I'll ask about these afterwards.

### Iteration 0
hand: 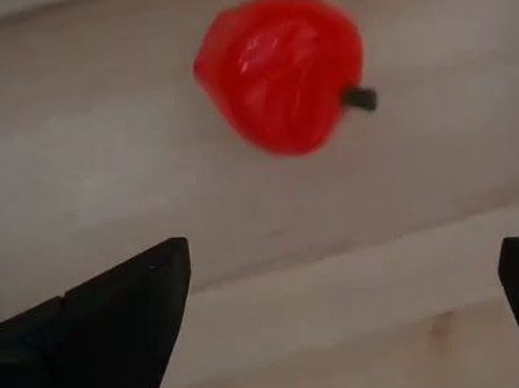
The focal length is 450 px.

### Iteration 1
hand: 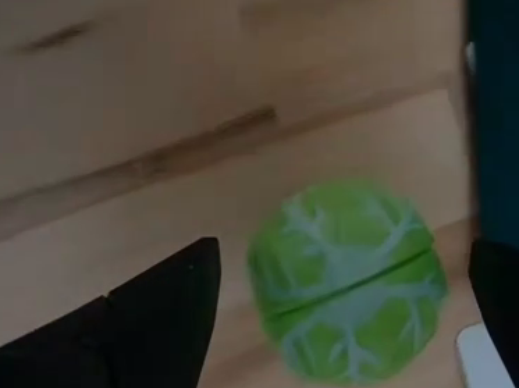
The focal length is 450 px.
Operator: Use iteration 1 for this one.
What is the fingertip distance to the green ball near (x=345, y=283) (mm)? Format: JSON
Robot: {"value_mm": 10}
